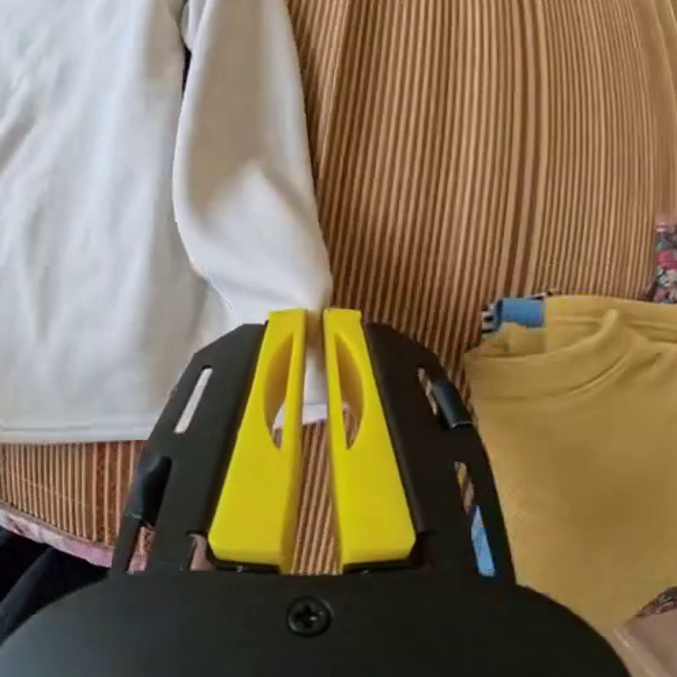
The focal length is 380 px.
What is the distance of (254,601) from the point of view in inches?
1.85

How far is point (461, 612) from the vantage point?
0.153 feet

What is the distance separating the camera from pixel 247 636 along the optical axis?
0.043m

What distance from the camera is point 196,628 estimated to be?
4.3 cm

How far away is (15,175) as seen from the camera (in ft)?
0.678

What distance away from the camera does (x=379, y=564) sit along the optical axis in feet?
0.200

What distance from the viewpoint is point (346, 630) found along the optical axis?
45 millimetres

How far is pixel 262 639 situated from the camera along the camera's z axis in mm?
43

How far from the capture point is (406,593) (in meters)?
0.049
